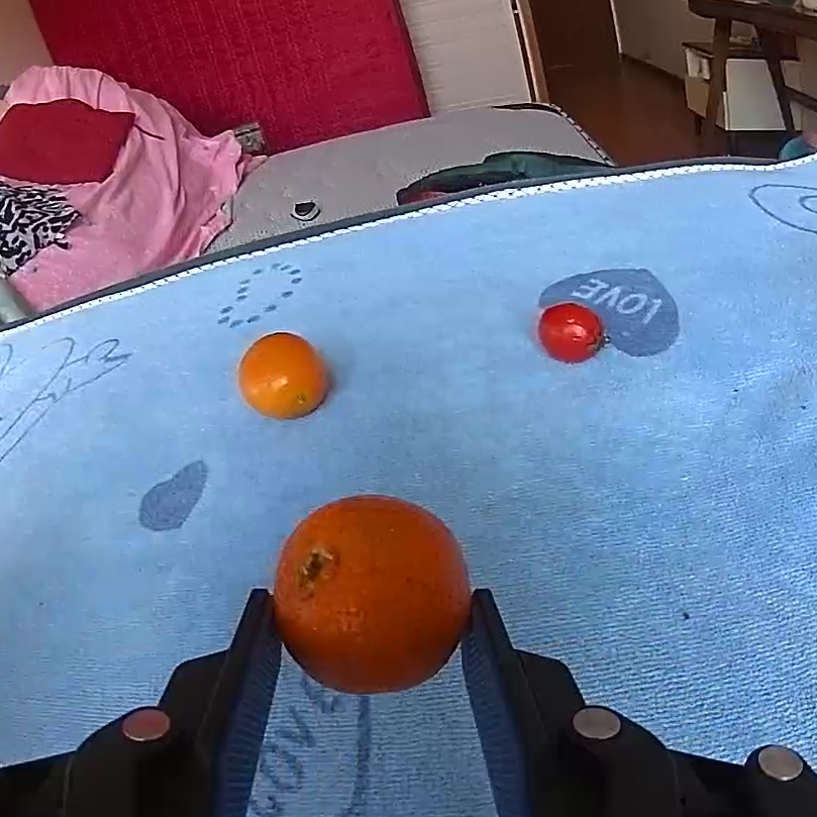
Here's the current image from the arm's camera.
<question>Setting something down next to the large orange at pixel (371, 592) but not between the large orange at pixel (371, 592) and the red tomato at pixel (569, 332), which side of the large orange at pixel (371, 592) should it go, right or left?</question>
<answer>Left</answer>
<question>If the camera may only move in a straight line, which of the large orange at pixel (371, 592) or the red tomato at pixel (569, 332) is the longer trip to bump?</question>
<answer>The red tomato</answer>
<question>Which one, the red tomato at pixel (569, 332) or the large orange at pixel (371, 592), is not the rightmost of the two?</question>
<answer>The large orange</answer>
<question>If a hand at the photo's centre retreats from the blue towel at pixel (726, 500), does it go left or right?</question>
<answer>Left</answer>
